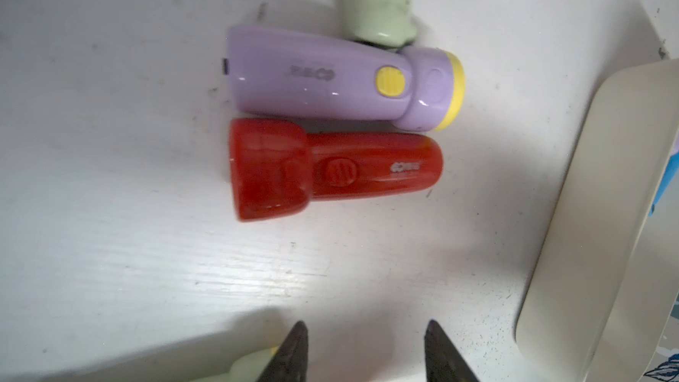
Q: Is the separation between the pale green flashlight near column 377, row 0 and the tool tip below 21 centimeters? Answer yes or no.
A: Yes
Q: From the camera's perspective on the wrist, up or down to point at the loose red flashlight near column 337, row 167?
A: Up
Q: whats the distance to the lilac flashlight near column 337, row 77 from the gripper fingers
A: 10.0 centimeters
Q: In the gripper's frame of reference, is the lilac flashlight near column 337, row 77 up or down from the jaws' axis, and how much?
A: 7.6 centimeters up
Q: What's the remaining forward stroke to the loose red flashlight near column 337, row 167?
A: 5.2 centimeters
